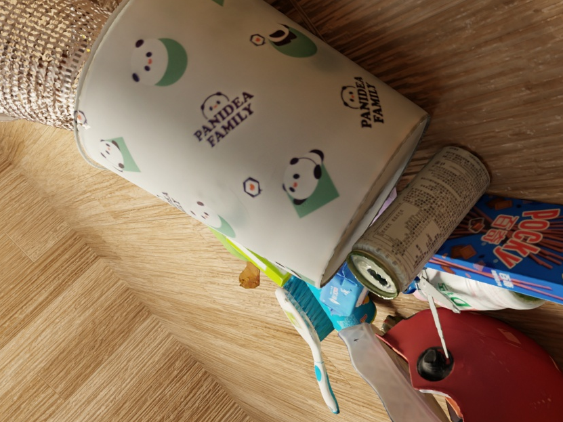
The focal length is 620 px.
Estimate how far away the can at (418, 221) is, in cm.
55.3
